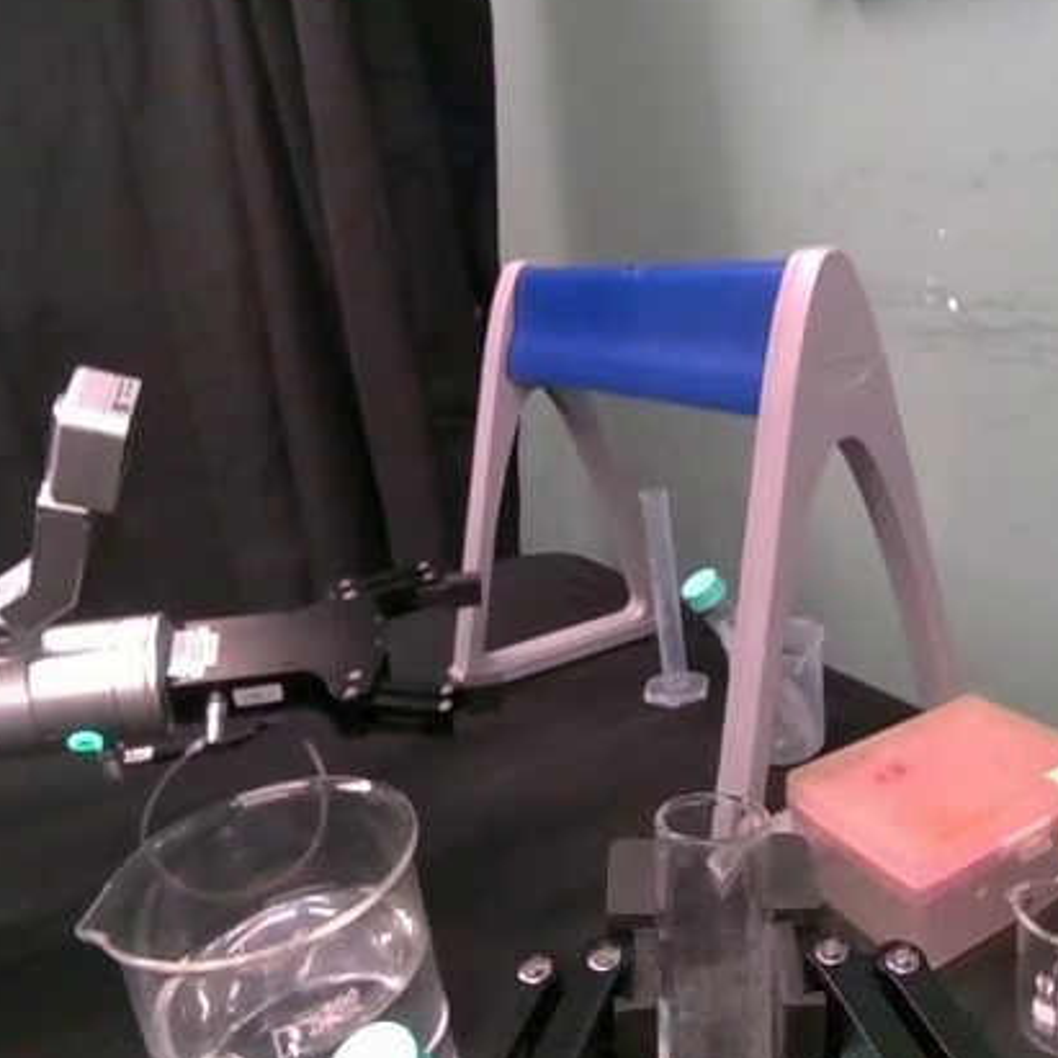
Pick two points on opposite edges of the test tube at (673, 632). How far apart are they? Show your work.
Actual size ≈ 11.6 cm
Endpoints: (671, 523), (676, 705)
Size in pixels = √((676 − 671)² + (705 − 523)²) = 182 px
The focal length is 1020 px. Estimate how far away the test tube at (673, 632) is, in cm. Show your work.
Distance = focal length × actual size / size in pixels = 1020 × 11.6 / 182 = 65.0 cm
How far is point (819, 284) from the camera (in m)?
0.41
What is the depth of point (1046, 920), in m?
0.36
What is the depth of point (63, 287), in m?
1.14
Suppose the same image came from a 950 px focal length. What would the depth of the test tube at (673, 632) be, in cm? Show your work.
Distance = focal length × actual size / size in pixels = 950 × 11.6 / 182 = 60.5 cm
